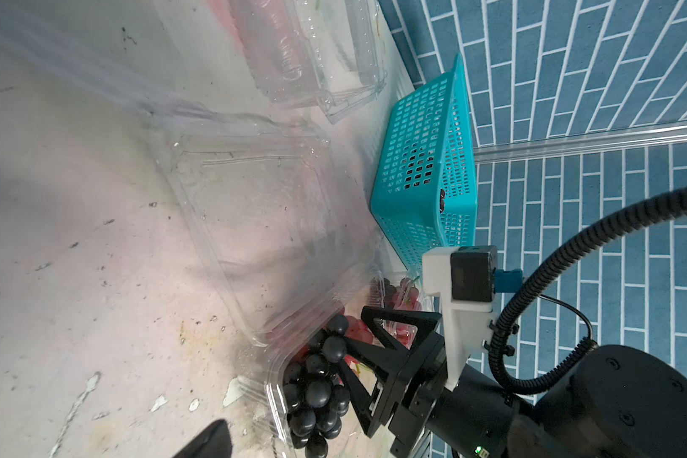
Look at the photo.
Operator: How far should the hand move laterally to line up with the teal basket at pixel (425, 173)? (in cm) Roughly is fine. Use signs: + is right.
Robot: 7
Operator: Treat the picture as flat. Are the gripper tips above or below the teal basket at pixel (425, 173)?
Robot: below
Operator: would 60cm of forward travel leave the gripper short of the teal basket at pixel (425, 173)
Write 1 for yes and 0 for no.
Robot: 0
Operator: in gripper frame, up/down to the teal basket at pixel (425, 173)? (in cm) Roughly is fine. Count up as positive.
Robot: 2
